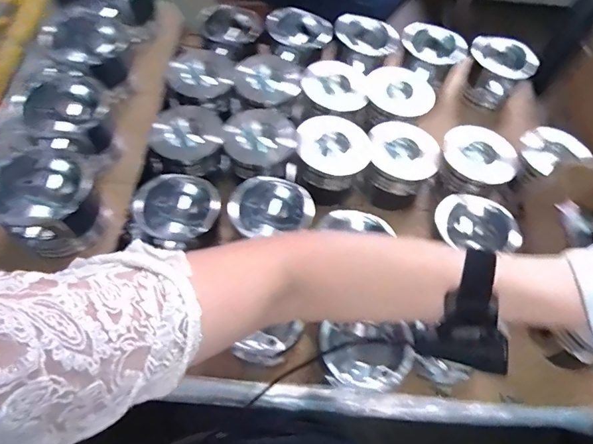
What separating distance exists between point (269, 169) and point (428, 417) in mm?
423

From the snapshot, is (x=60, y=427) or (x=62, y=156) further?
(x=62, y=156)

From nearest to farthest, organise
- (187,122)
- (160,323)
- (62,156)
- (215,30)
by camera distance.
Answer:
(160,323) < (62,156) < (187,122) < (215,30)

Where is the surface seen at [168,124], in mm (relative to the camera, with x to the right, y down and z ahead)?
(-200, -152, 676)

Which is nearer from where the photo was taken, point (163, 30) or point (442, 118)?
point (163, 30)

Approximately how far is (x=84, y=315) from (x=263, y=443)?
1.191 feet

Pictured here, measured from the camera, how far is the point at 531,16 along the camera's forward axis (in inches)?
57.37

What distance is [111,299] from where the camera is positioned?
0.22 m

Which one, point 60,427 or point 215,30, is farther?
point 215,30

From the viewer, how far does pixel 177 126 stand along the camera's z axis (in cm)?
68.3

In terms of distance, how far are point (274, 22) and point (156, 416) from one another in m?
0.71

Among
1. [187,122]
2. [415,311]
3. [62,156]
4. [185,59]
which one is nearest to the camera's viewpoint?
[415,311]

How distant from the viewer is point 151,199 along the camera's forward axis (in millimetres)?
639

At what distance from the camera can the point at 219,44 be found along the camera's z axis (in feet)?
2.67

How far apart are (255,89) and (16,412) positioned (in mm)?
671

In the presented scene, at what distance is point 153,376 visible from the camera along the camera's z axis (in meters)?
0.23

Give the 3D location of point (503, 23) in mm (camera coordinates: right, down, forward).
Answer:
(722, -693, 1490)

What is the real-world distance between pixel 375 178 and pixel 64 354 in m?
0.56

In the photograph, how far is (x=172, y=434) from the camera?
0.50 meters

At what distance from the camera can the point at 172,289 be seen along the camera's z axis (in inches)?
9.52

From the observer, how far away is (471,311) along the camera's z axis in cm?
31.1

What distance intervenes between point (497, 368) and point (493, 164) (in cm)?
43.9

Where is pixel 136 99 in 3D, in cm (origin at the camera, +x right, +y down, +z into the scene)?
(-26.0, -20.0, 70.6)
